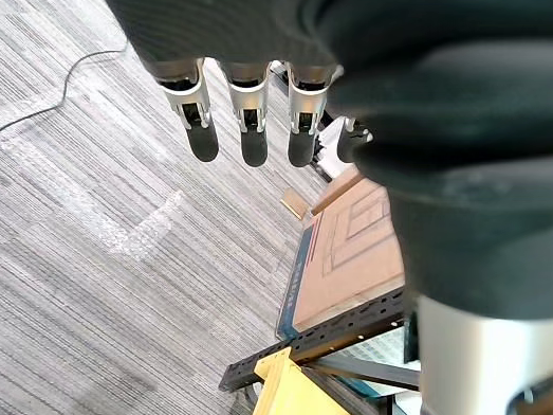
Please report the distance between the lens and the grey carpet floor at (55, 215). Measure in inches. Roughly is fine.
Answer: 24 inches
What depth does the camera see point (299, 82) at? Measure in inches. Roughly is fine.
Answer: 5 inches
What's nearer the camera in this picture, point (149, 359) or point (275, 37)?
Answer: point (275, 37)
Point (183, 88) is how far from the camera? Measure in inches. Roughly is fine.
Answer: 5 inches
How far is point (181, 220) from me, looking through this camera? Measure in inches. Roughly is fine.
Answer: 32 inches
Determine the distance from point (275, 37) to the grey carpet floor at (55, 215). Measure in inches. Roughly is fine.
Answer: 27 inches
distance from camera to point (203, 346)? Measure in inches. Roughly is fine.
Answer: 26 inches
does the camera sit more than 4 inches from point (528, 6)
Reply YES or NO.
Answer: NO
